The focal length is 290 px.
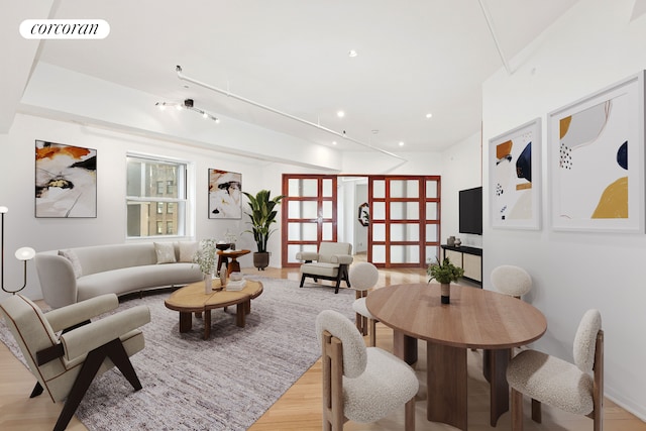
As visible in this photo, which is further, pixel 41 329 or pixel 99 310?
pixel 99 310

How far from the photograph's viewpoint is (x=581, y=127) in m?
2.29

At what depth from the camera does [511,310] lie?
6.39 feet

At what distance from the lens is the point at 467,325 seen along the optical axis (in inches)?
66.1

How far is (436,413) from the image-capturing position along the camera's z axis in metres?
1.86

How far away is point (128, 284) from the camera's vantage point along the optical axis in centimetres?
434

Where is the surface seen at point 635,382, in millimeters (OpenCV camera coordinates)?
(2140, 1141, 1953)

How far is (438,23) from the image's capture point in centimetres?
261

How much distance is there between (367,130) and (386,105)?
1334 mm

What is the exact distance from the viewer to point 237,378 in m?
2.36

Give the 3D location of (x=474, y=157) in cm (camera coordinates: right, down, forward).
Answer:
(318, -120, 596)

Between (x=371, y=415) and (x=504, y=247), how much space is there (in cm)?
267

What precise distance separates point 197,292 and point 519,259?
12.0ft

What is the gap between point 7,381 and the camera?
7.57 feet

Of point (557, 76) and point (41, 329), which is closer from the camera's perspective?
point (41, 329)

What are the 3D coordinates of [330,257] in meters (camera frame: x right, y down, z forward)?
(0.14, 0.81, 5.43)

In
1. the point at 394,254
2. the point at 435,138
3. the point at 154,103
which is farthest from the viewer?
the point at 394,254

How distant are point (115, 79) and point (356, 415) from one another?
4603 millimetres

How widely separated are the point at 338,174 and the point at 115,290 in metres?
5.37

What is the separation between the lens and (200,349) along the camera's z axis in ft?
9.35

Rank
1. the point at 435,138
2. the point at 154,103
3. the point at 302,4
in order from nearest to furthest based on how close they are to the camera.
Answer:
1. the point at 302,4
2. the point at 154,103
3. the point at 435,138

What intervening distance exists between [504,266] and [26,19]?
4.16m
